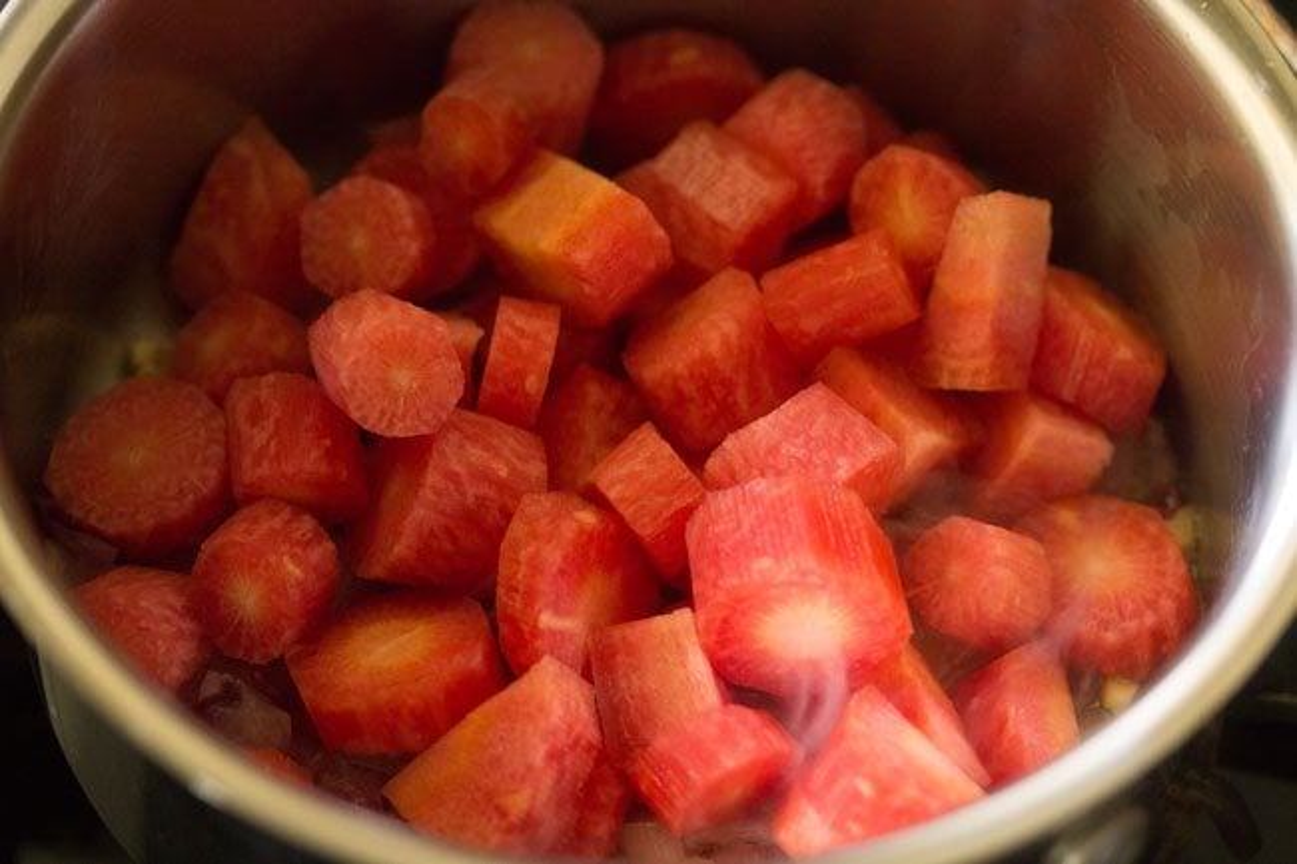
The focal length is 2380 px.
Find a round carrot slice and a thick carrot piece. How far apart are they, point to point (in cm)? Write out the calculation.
Round carrot slice: at (142, 465), depth ≈ 37.0 cm
Thick carrot piece: at (795, 587), depth ≈ 34.4 cm
Difference in the image plane ≈ 10.1 cm
Depth difference = 37.0 - 34.4 = 2.6 cm
Straight-line distance = √(difference in the image plane² + depth difference²) = √(10.1² + 2.6²) = 10.4 cm
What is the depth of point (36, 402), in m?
0.380
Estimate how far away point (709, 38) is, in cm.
42.4
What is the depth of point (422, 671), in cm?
35.1
